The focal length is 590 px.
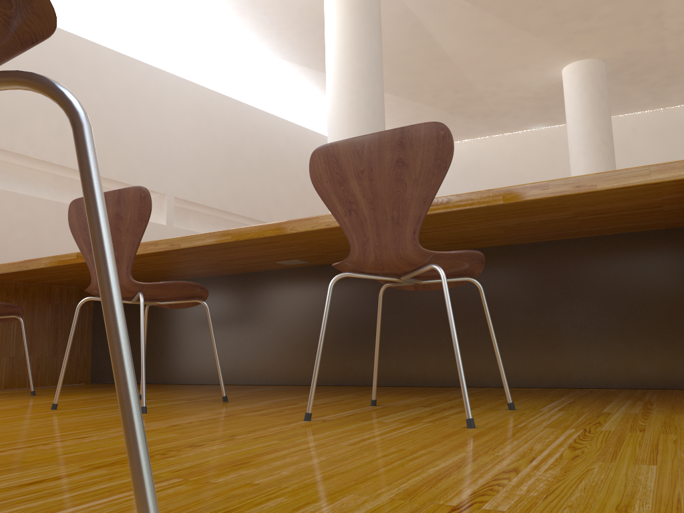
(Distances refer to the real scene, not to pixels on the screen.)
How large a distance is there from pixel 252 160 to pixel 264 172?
22 centimetres

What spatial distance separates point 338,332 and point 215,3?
357cm

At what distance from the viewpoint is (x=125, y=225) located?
1.86m

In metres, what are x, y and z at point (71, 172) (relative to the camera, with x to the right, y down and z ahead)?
(-1.96, -0.61, 4.28)

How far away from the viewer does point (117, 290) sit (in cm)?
36

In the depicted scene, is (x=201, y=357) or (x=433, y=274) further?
(x=201, y=357)

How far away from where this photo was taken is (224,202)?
5.60 meters

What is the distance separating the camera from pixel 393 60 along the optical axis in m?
6.05

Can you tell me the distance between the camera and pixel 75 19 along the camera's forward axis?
447 centimetres

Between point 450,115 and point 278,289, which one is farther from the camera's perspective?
point 450,115

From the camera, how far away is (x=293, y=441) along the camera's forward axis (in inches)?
44.7

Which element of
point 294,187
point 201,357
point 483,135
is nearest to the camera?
point 201,357

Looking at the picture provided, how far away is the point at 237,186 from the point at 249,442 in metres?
4.84

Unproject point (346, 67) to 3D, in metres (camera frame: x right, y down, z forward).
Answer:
(0.03, -1.35, 4.22)

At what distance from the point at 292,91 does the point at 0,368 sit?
4.62 metres

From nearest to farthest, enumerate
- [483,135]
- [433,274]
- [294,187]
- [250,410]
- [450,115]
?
[433,274], [250,410], [294,187], [450,115], [483,135]

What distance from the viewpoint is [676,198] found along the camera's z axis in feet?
5.39

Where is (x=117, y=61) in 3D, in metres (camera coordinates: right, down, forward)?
(-1.75, -1.52, 4.63)

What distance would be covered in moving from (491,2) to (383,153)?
429 cm

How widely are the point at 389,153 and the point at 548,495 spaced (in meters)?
0.90

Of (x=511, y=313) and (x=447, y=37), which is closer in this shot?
(x=511, y=313)

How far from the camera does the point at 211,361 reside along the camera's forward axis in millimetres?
3044

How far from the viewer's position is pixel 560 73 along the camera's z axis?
6.34 meters
